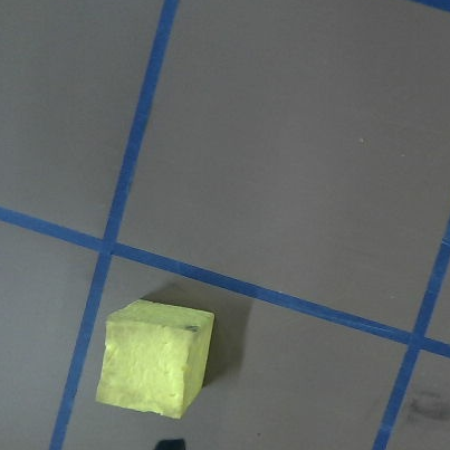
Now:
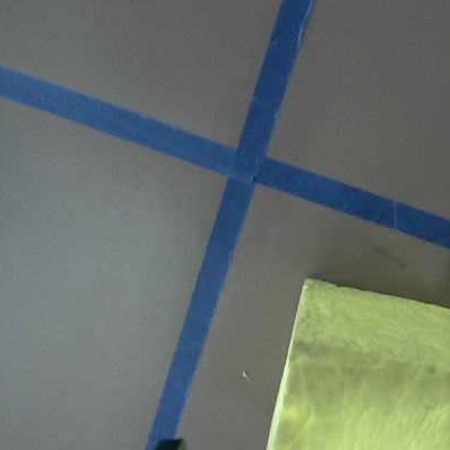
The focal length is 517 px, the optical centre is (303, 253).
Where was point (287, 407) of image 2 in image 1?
[107, 345]
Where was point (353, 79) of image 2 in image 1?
[153, 207]
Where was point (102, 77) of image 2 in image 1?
[40, 209]
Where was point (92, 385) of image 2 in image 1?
[34, 359]
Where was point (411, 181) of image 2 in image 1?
[183, 251]
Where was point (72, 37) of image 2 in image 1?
[27, 192]
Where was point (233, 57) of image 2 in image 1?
[99, 199]
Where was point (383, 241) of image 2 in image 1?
[173, 280]
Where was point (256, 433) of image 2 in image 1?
hidden
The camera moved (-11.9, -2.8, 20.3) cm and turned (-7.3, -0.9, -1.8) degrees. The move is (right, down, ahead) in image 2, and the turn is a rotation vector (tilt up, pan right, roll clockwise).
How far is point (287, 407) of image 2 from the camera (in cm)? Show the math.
Match in image 1: (107, 345)
Lens distortion: small
With the camera's turn undone = (107, 345) rotated by (7.3, 0.9, 1.8) degrees = (117, 272)
Shift in x = 117 - 287 = -170 px
Pixels from centre = 117 - 303 = -186 px
Depth = (focal length · move right - pixels from centre · move ahead) / shift = (517 · (-11.9) - (-186) · 20.3) / (-170) = (-6152.3 - (-3775.8)) / (-170) = -2376.5 / (-170) = 14.0 cm
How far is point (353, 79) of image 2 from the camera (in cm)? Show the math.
Match in image 1: (153, 207)
Lens distortion: small
With the camera's turn undone = (153, 207) rotated by (7.3, 0.9, 1.8) degrees = (161, 135)
Shift in x = 161 - 353 = -192 px
Pixels from centre = 161 - 303 = -142 px
Depth = (focal length · move right - pixels from centre · move ahead) / shift = (517 · (-11.9) - (-142) · 20.3) / (-192) = (-6152.3 - (-2882.6)) / (-192) = -3269.7 / (-192) = 17.0 cm
